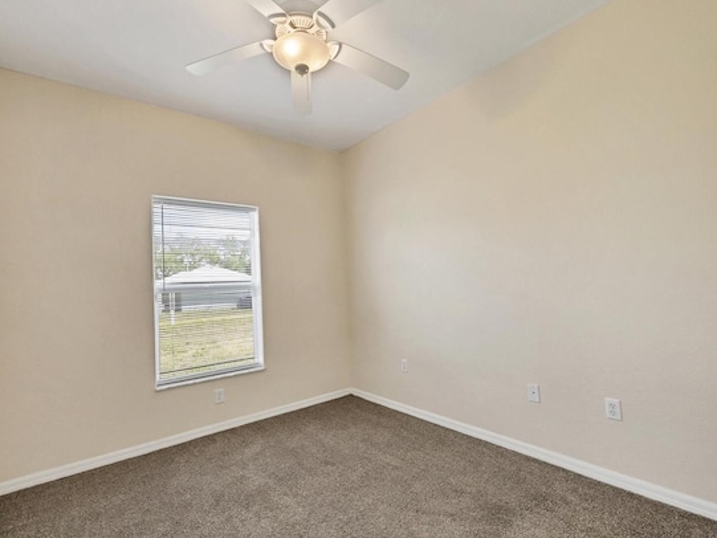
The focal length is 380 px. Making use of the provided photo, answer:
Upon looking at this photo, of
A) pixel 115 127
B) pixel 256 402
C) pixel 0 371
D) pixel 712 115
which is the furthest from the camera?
pixel 256 402

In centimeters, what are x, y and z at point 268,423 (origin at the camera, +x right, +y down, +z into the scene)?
(-80, 137, 336)

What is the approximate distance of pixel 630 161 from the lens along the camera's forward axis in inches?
85.2

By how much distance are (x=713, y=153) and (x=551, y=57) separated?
109cm

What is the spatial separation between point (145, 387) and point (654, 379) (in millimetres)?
3306

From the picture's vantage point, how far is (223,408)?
128 inches

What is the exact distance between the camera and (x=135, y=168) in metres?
2.88

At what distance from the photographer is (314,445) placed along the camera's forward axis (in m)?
2.88

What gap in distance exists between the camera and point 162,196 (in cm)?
299

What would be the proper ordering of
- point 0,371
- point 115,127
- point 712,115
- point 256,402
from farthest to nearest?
point 256,402 > point 115,127 > point 0,371 > point 712,115

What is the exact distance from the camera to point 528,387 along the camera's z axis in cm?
264

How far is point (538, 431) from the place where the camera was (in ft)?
8.51

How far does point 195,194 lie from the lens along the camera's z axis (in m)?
3.16

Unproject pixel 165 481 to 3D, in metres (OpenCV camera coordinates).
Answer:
(-1.24, 1.36, 2.40)

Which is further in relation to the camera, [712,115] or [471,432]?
[471,432]

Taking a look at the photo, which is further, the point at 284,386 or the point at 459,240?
the point at 284,386

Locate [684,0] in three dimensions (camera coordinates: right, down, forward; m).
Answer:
(1.62, -1.34, 1.95)

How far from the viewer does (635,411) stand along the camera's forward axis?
2169 millimetres

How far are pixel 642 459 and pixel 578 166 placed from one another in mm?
1703

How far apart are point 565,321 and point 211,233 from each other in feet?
9.24

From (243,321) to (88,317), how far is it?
121 centimetres

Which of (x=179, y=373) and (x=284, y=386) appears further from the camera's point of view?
(x=284, y=386)

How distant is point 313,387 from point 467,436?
1.57 m
